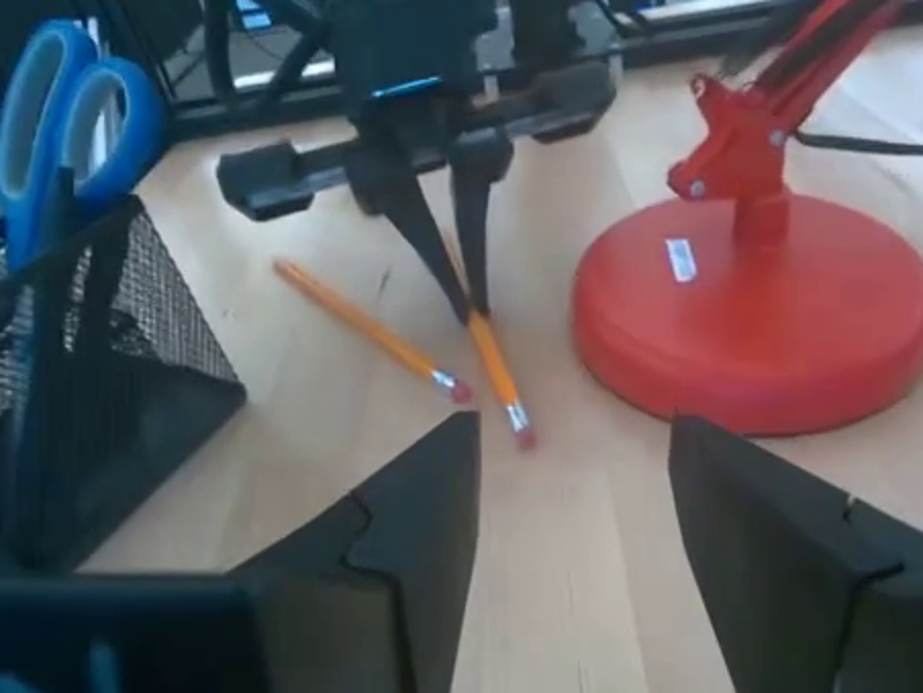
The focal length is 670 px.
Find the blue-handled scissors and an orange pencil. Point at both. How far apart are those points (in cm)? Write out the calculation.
Blue-handled scissors: pixel (68, 84), depth ≈ 22.9 cm
Orange pencil: pixel (299, 279), depth ≈ 37.1 cm
Offset across the image ≈ 6.2 cm
Depth offset = 37.1 - 22.9 = 14.2 cm
Total distance = √(offset across the image² + depth offset²) = √(6.2² + 14.2²) = 15.5 cm
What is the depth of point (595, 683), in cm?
18.0
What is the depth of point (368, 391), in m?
0.291
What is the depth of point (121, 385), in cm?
25.5
